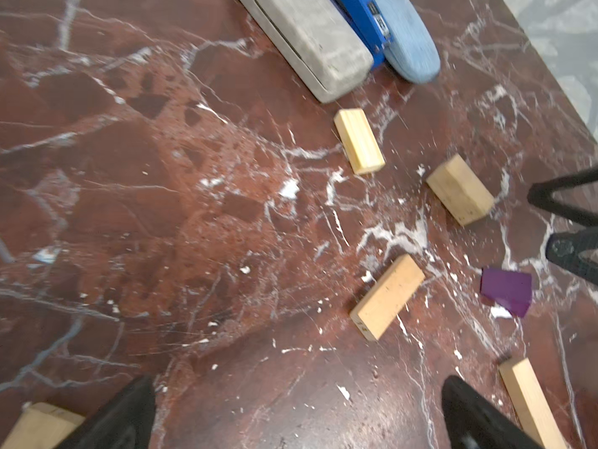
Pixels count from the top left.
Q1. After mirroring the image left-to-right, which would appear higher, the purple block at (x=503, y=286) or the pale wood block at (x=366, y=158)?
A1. The pale wood block.

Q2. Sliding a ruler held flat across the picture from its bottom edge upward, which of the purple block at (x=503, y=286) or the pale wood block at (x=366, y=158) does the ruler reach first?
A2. The purple block.

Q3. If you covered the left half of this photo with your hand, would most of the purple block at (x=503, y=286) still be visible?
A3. Yes.

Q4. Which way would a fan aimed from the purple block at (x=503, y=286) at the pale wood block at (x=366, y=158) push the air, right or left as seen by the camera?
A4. Left.

